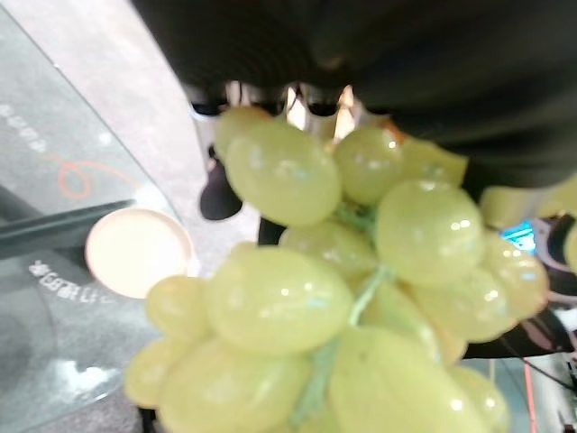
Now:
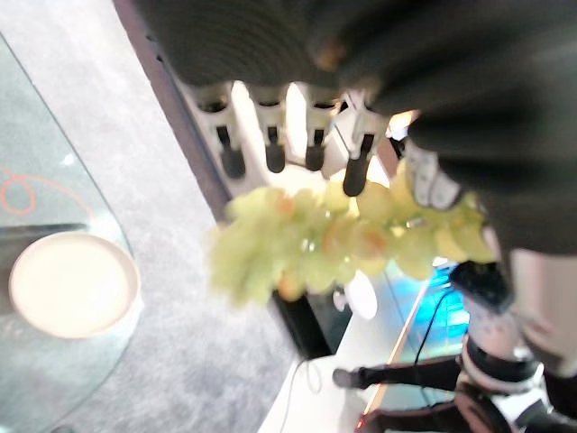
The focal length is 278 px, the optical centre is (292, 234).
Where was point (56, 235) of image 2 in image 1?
[115, 213]
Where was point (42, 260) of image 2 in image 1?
[106, 235]
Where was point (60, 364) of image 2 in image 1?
[140, 320]
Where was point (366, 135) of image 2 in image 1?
moved
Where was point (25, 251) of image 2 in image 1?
[93, 229]
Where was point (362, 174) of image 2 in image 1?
moved
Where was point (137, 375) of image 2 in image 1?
hidden
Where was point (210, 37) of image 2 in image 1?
on the gripper
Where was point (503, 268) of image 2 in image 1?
moved
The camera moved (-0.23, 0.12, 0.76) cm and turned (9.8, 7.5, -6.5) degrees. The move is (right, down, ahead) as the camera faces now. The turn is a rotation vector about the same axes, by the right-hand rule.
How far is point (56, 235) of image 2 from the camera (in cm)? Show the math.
In image 1: (115, 213)
Lens distortion: small
With the camera's turn undone = (115, 213) rotated by (-9.8, -7.5, 6.5) degrees = (61, 237)
Disparity in x = 61 - 56 = 5 px, too small to triangulate
Depth: about 50.1 cm
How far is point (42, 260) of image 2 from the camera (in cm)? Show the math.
In image 1: (106, 235)
Lens distortion: small
With the camera's turn undone = (106, 235) rotated by (-9.8, -7.5, 6.5) degrees = (44, 260)
Disparity in x = 44 - 42 = 2 px, too small to triangulate
Depth: about 46.9 cm
